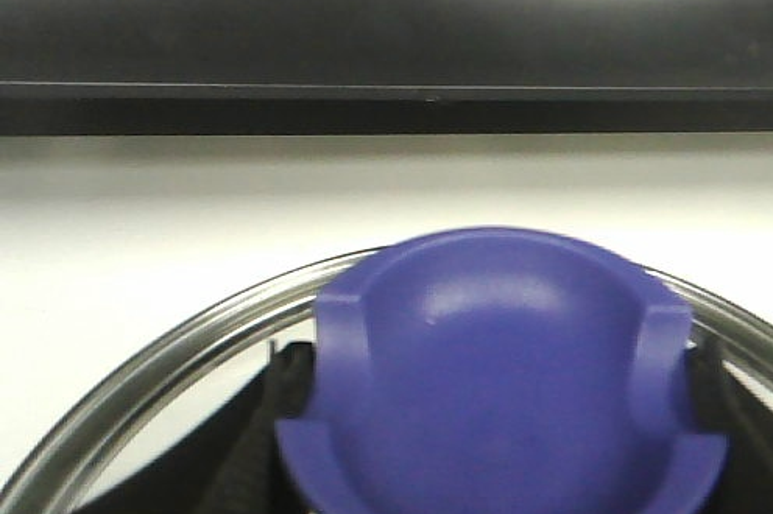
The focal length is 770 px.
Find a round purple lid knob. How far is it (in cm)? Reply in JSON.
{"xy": [493, 432], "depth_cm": 10.8}
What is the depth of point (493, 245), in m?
0.128
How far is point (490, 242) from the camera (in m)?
0.128
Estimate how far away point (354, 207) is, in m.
0.413
